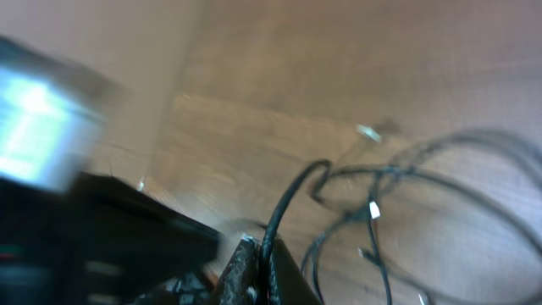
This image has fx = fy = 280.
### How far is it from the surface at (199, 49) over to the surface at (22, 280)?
About 89.9 centimeters

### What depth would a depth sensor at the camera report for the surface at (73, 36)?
About 71.7 centimeters

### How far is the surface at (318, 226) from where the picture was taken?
About 41.9 centimeters

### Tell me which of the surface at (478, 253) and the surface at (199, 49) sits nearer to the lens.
The surface at (478, 253)

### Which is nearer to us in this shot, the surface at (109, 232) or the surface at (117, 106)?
The surface at (109, 232)

